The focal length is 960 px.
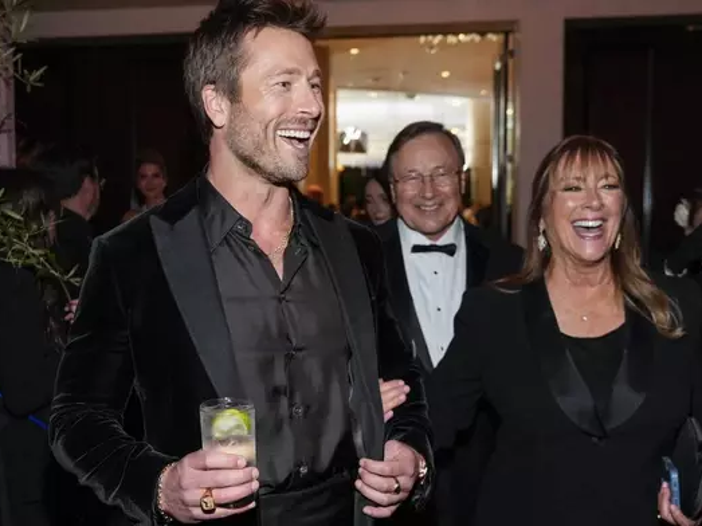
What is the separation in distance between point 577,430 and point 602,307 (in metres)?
0.37

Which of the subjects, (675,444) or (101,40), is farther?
(101,40)

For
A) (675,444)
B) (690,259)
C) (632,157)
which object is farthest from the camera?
(632,157)

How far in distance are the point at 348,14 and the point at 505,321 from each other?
477cm

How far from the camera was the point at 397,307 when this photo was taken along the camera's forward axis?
3.48 metres

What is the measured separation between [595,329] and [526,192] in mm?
4271

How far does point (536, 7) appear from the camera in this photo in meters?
6.75

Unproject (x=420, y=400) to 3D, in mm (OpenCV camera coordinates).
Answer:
(150, 296, 2062)

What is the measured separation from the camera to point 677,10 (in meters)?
6.65

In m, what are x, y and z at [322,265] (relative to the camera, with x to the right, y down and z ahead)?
(-0.06, 0.00, 1.96)

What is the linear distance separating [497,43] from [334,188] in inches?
102

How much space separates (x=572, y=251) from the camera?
2605 mm

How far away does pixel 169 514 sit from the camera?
1.65 meters

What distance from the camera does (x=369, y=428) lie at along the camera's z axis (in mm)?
1884

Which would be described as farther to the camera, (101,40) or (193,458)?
(101,40)

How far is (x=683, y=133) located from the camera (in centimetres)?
700

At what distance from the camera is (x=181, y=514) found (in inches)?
63.6

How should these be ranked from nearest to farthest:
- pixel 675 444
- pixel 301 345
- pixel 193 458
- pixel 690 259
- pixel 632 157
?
pixel 193 458
pixel 301 345
pixel 675 444
pixel 690 259
pixel 632 157

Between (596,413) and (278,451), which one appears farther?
(596,413)

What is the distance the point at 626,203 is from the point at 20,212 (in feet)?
5.54

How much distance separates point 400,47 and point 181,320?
8.40 m

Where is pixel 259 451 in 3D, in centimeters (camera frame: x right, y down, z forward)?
(-17, 35, 179)

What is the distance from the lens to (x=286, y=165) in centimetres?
182
